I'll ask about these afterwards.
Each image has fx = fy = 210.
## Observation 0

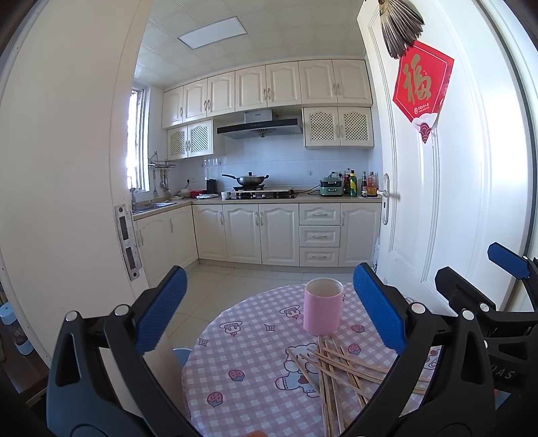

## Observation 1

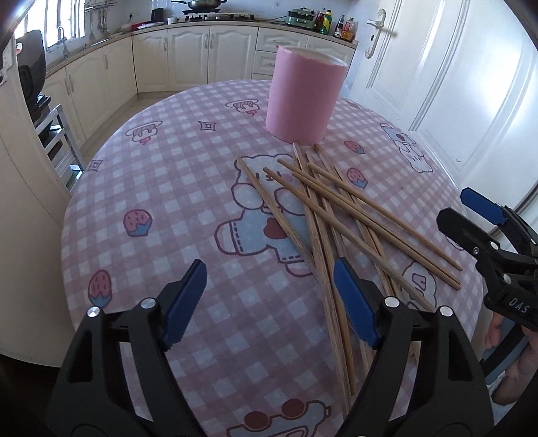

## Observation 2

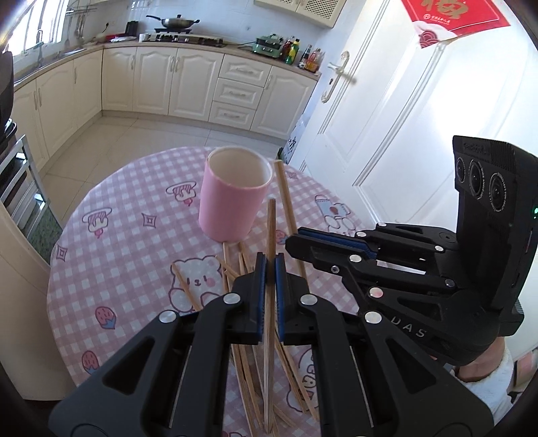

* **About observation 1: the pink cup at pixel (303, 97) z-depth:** 20 centimeters
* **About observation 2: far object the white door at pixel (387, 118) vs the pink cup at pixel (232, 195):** The white door
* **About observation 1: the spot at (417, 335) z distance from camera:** 5 centimeters
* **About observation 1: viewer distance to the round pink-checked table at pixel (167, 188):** 18 centimeters
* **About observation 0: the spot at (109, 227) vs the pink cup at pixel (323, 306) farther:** The pink cup at pixel (323, 306)
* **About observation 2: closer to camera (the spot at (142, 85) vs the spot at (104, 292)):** The spot at (104, 292)
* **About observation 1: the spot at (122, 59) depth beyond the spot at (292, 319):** 100 centimeters
